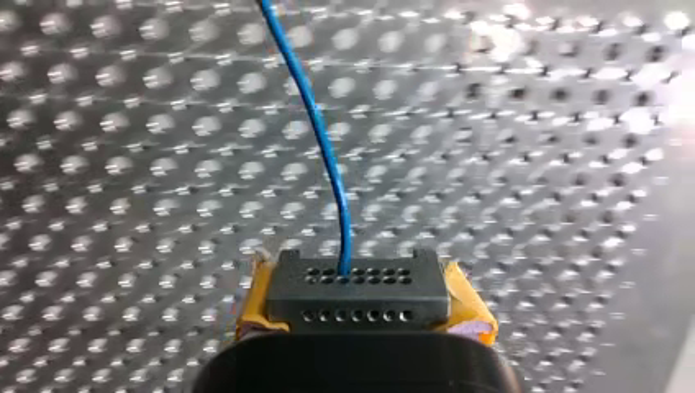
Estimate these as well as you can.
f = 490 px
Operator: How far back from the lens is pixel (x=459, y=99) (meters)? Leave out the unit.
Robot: 0.223
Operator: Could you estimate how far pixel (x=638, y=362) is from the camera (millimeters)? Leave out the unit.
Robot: 288
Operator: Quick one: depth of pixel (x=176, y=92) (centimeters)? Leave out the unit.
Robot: 21.4
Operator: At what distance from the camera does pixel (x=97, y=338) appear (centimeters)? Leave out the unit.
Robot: 25.9
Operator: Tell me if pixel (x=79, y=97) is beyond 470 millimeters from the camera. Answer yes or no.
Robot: no
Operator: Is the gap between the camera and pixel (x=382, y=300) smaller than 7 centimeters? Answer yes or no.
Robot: no
